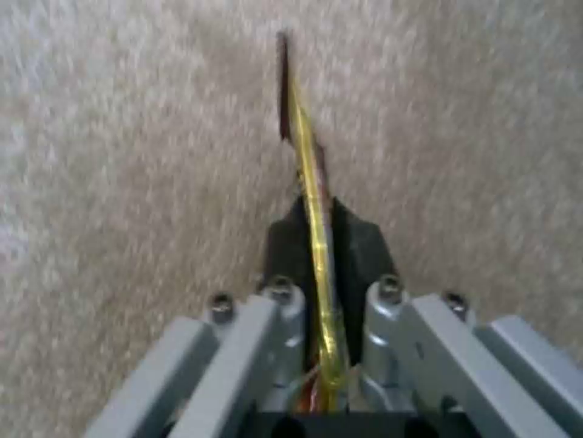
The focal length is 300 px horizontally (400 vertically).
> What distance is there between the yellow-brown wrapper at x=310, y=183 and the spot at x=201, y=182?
around 50 millimeters
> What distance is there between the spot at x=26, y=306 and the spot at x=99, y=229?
around 32 millimeters
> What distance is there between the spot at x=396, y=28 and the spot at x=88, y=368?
around 194 millimeters
